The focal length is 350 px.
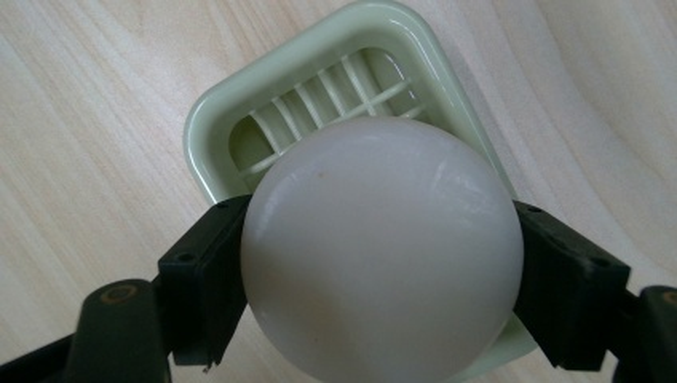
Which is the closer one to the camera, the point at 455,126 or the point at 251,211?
the point at 251,211

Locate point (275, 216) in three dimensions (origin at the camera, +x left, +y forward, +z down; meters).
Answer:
(0.013, 0.073, 0.005)

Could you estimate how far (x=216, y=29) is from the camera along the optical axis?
0.132m

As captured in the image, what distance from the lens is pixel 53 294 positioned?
15.5cm

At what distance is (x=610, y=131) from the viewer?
0.127 meters

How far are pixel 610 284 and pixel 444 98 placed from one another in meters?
0.058

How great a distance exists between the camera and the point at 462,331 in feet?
0.248

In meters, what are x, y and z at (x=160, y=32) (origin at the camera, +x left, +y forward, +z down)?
(0.069, 0.134, -0.062)

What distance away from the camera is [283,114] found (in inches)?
4.62

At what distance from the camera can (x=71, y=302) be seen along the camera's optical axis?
6.10 inches

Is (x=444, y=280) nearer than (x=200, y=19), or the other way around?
(x=444, y=280)

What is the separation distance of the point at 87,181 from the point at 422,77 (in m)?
0.141

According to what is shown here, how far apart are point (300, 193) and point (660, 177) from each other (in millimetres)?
140

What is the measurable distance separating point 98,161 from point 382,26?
12.7 centimetres

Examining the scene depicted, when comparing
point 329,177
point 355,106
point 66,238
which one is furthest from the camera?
point 66,238

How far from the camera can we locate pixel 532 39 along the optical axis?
124 millimetres

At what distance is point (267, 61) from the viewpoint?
0.331ft
